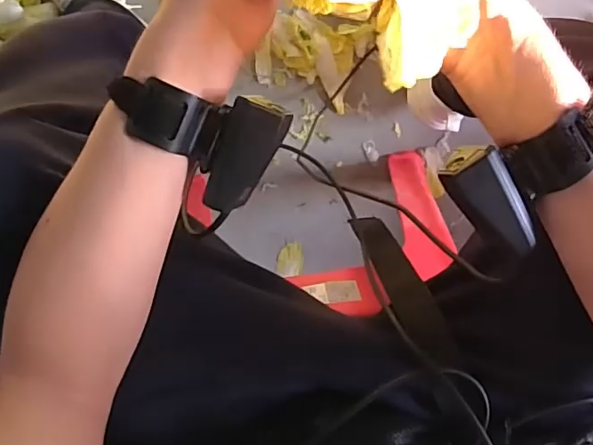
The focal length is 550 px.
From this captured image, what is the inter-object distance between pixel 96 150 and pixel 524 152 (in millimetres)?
247

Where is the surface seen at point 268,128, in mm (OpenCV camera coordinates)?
(-16, -54, 312)

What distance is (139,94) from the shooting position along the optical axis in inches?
11.63

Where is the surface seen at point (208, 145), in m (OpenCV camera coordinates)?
(-0.052, -0.045, 0.316)

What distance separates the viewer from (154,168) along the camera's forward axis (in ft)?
1.00

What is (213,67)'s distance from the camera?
31.1 centimetres

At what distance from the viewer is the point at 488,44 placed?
27.4 centimetres

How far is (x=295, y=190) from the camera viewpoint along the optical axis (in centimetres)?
93.2

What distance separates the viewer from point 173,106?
296 millimetres

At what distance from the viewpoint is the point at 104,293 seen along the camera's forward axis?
300mm

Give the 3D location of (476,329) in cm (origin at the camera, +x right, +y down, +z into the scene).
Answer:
(13.9, 8.7, 40.7)

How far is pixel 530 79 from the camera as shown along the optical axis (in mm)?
270

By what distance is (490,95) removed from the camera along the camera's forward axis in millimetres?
287
